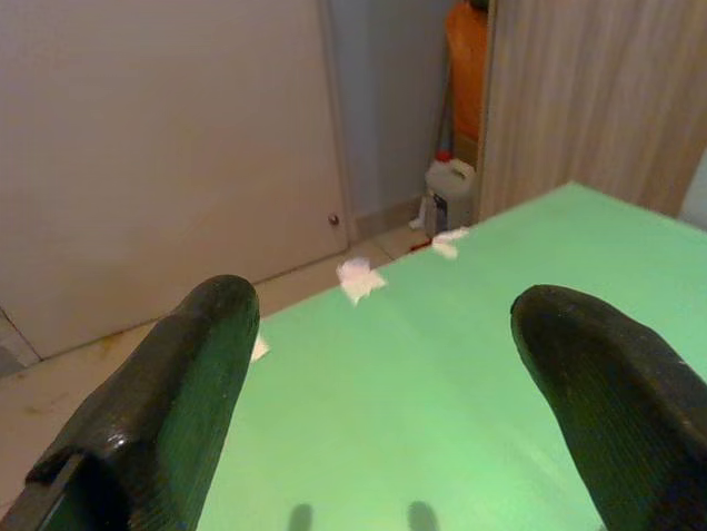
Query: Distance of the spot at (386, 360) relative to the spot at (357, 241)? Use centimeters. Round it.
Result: 93 cm.
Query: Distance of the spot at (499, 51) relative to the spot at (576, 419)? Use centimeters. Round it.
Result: 93 cm.
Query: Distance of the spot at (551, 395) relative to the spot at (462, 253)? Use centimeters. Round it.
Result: 42 cm.
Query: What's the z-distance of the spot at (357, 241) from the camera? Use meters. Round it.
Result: 1.31 m.
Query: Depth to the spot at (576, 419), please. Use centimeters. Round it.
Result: 8 cm.
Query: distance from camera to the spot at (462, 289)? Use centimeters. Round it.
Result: 45 cm.
